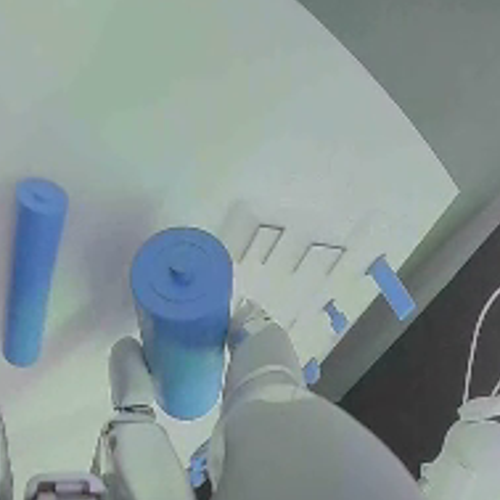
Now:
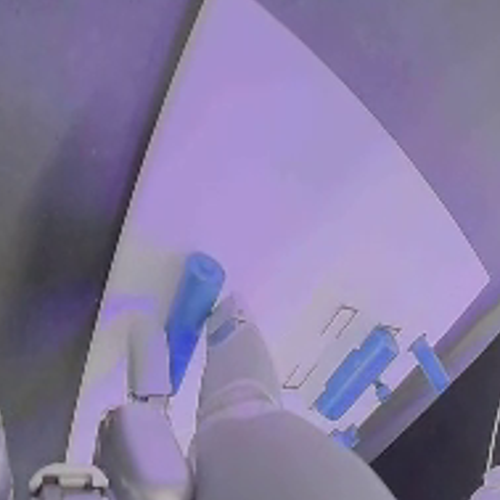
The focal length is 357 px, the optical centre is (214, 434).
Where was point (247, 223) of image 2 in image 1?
[104, 134]
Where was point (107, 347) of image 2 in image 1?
out of view
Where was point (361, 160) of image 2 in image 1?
[261, 32]
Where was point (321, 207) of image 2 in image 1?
[212, 100]
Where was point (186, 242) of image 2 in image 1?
[21, 174]
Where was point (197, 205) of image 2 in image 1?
[22, 124]
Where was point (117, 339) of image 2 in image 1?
out of view
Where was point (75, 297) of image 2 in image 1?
out of view
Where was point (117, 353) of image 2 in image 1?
out of view
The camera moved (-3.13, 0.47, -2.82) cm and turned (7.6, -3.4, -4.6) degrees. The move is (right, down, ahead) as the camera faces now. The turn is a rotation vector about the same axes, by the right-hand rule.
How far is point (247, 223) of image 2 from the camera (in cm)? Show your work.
In image 1: (104, 134)
Lens distortion: too large to triangulate
Depth by eye ≈ 11.8 cm
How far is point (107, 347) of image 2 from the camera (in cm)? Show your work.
In image 1: out of view, so can't triangulate
Depth by eye ≈ 13.0 cm
